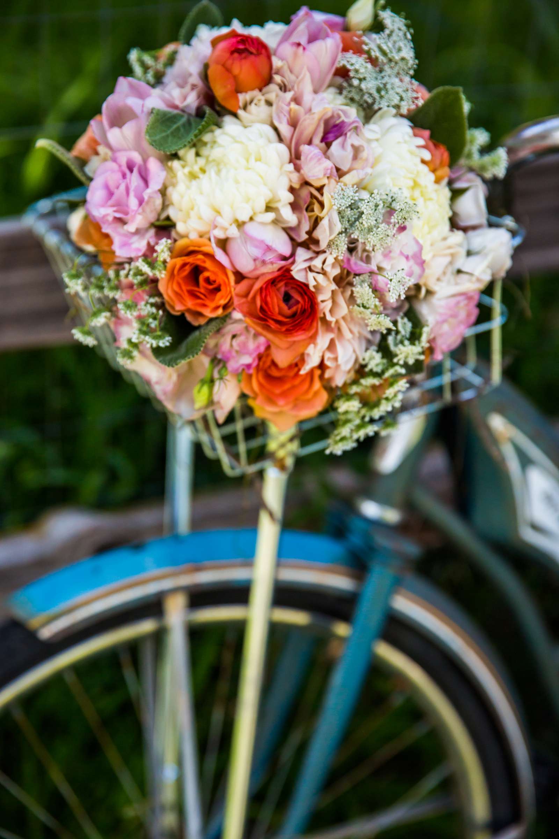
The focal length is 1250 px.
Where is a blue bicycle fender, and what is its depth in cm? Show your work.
Location: (160, 563)
Edges: (9, 598), (341, 543)
Apparent size = √((341 - 9)² + (598 - 543)²) = 337 px
Actual size ≈ 29.9 cm
Distance = focal length · actual size / apparent size = 1250 · 29.9 / 337 = 110.9 cm
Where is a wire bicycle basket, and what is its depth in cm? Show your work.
Location: (243, 422)
Edges: (72, 311), (498, 382)
Apparent size = √((498 - 72)² + (382 - 311)²) = 432 px
Actual size ≈ 34.3 cm
Distance = focal length · actual size / apparent size = 1250 · 34.3 / 432 = 99.2 cm
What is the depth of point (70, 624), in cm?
109.3
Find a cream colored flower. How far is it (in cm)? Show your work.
Location: (407, 175)
Edges: (377, 113), (439, 241)
Apparent size = √((439 - 377)² + (241 - 113)²) = 142 px
Actual size ≈ 9.5 cm
Distance = focal length · actual size / apparent size = 1250 · 9.5 / 142 = 83.6 cm
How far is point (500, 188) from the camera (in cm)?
98.0
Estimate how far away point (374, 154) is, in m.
0.827
